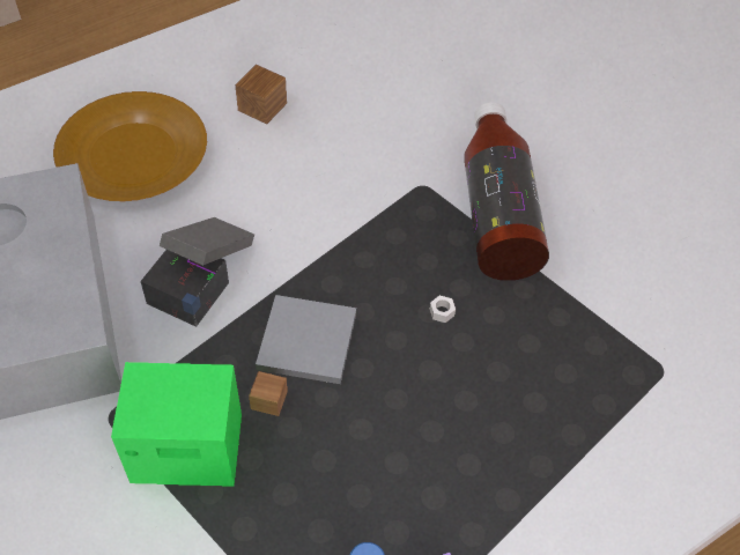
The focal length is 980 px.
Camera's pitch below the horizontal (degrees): 54
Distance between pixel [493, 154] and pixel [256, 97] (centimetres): 24
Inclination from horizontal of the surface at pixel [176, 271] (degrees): 0
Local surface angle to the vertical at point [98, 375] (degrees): 0
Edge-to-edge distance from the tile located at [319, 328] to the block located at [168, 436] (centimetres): 4
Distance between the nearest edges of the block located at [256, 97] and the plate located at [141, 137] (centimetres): 4
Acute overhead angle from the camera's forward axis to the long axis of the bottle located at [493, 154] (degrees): 5
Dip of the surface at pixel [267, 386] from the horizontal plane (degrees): 0
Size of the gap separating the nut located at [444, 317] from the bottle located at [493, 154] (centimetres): 4
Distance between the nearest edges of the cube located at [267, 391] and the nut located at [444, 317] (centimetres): 14
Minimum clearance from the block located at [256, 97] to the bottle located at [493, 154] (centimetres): 19
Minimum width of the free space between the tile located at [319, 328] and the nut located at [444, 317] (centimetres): 6
